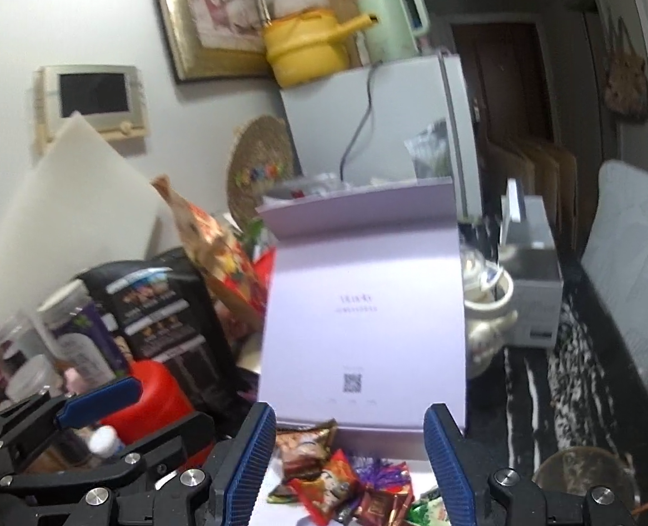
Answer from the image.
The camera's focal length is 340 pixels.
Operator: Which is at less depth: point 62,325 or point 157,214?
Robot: Point 62,325
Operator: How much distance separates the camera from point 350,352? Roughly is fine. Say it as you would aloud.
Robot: Thirty-four centimetres
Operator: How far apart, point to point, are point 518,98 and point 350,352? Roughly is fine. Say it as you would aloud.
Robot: Three hundred seventy centimetres
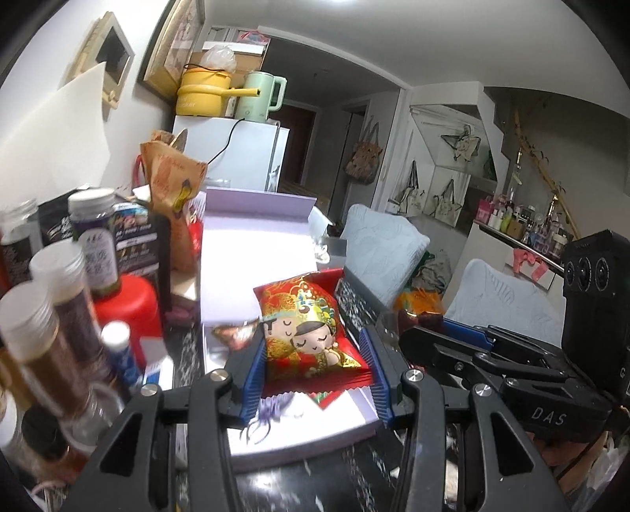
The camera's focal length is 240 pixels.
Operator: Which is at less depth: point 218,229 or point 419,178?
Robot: Point 218,229
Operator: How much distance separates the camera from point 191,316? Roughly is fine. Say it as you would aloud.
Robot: Forty centimetres
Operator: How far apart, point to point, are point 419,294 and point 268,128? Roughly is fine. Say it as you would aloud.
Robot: One hundred forty-five centimetres
